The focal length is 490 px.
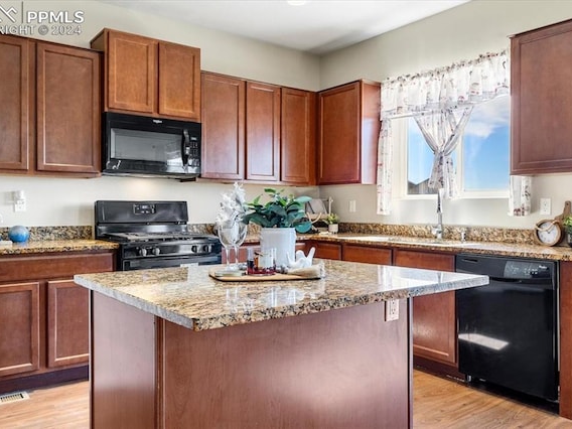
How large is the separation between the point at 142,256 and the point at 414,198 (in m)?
2.32

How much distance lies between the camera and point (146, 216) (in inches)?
158

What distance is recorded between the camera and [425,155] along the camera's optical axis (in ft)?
14.1

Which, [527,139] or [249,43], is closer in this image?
[527,139]

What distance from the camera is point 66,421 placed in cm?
266

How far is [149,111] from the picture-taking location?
12.1 feet

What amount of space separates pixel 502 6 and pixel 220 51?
2348 millimetres

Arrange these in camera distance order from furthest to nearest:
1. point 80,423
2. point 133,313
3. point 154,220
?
1. point 154,220
2. point 80,423
3. point 133,313

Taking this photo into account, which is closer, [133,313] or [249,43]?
[133,313]

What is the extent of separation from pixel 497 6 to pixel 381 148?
140 centimetres

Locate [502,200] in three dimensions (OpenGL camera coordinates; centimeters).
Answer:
(155, 10, -358)

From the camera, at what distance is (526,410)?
2.84 m

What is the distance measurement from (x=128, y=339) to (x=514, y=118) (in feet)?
8.94

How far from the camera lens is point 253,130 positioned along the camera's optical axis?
436 cm

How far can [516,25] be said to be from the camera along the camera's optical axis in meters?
3.51

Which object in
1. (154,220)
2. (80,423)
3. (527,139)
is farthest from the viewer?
(154,220)

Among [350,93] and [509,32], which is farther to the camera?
[350,93]

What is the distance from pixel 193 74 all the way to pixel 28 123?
1267mm

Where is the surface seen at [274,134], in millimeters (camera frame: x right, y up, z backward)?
(-106, 730, -4507)

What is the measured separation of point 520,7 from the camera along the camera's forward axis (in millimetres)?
3497

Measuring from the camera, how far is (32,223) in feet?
11.7

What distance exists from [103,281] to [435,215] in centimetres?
297

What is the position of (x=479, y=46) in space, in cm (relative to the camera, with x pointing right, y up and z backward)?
(146, 126, -373)
